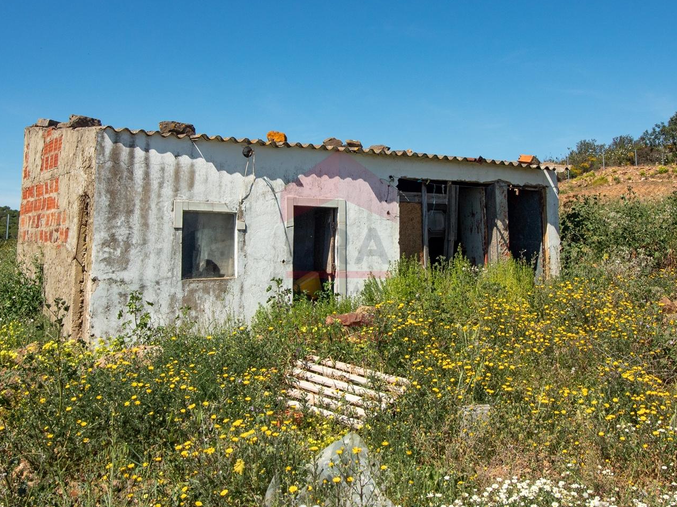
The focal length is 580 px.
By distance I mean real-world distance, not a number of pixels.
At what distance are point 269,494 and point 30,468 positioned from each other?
1.87 meters

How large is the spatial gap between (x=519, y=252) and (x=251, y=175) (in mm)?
5826

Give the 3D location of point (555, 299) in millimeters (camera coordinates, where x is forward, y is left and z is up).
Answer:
(8037, -3033, -638)

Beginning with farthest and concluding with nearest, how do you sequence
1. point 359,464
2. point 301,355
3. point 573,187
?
point 573,187, point 301,355, point 359,464

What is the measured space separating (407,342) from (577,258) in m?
6.32

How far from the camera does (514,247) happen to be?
1147 cm

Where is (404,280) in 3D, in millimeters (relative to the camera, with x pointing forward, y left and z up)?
(9059, -1031, -418)

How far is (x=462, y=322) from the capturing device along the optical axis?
7.12 meters

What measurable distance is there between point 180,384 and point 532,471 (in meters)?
2.88

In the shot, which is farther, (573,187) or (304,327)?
(573,187)

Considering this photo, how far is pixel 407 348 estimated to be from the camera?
6045 mm

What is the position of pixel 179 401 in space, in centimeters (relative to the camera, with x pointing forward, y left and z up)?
(466, 129, -120)

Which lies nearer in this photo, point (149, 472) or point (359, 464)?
point (359, 464)

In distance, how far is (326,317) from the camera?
25.4 ft

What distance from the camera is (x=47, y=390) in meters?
4.59

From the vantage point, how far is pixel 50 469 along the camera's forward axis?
394cm

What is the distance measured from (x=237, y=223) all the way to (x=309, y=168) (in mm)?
1465

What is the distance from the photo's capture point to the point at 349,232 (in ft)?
30.2

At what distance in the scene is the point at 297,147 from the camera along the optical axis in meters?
8.57

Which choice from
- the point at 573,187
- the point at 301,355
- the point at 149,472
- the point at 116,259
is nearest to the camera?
the point at 149,472

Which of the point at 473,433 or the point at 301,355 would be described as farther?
the point at 301,355

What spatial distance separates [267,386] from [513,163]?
7.10 meters

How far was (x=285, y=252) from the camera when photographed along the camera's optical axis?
8610mm
